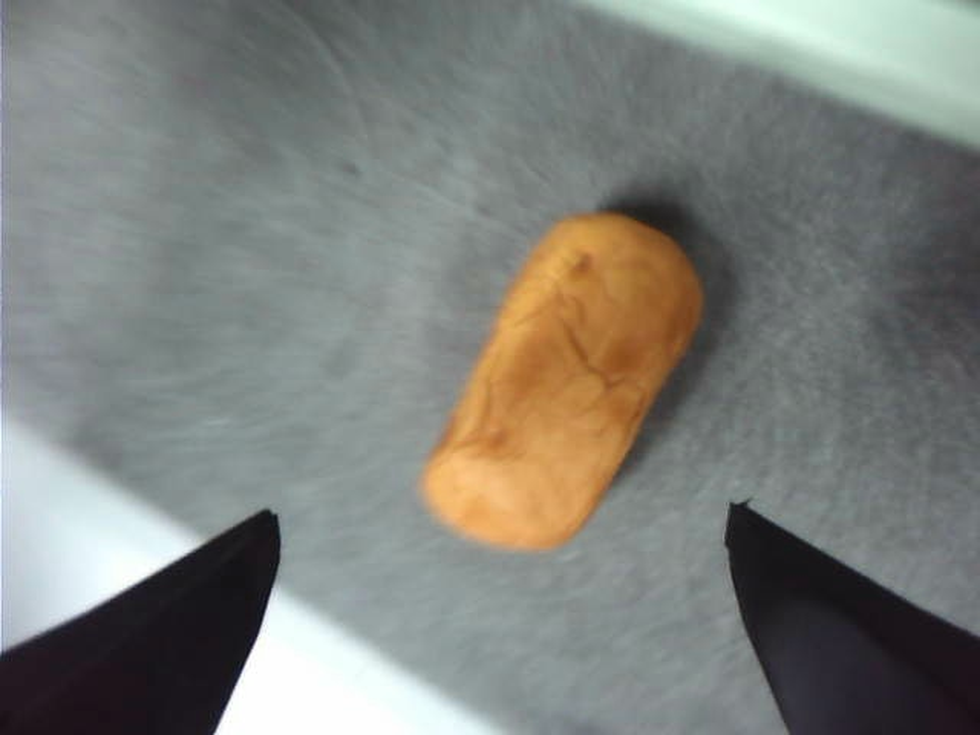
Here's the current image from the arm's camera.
open gripper how much for the potato?
4.3 centimeters

I'd like the real length of the potato, please.
9.3 centimeters

